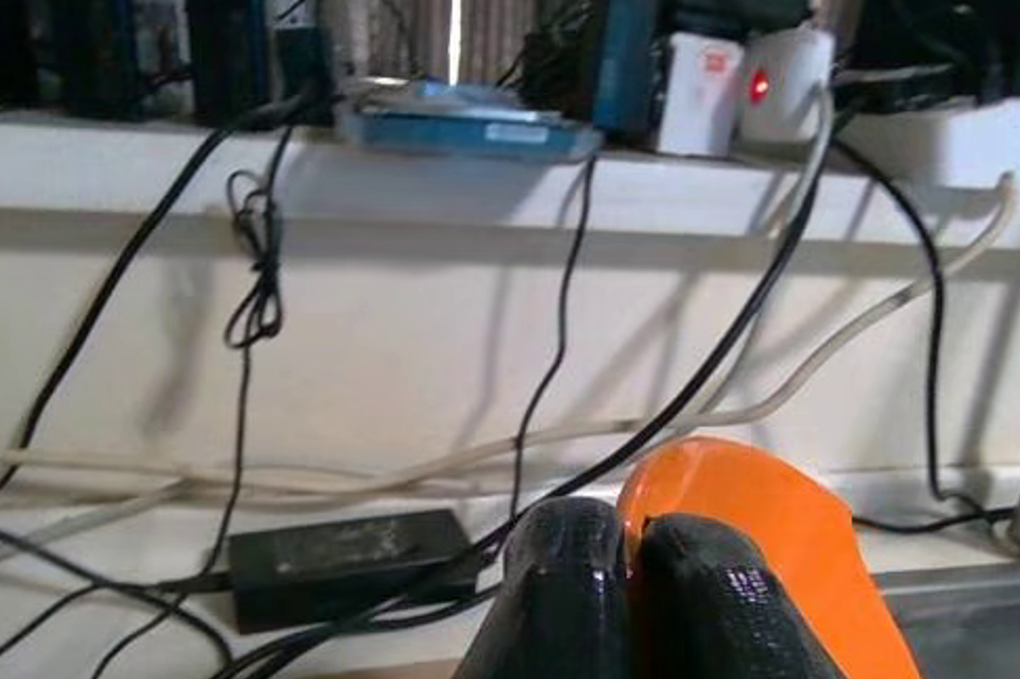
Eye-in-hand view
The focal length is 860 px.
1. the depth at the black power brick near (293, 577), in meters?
0.443 meters.
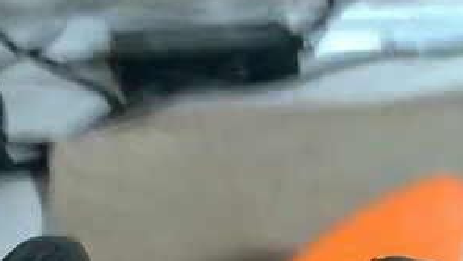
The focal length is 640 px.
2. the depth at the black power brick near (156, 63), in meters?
0.436 meters.
